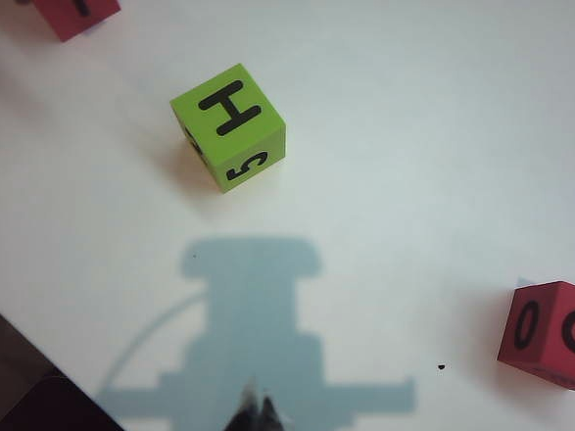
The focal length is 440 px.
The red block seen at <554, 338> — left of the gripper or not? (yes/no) No
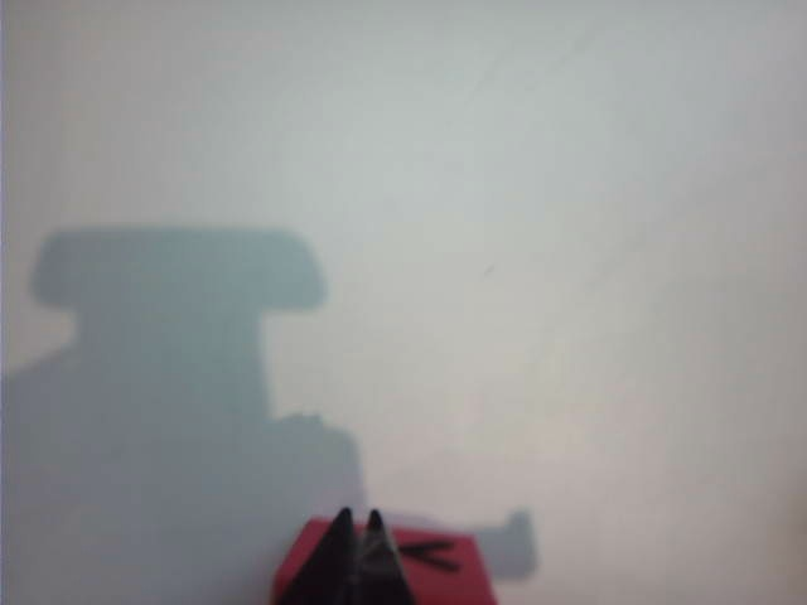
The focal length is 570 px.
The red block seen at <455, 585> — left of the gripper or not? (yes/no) No
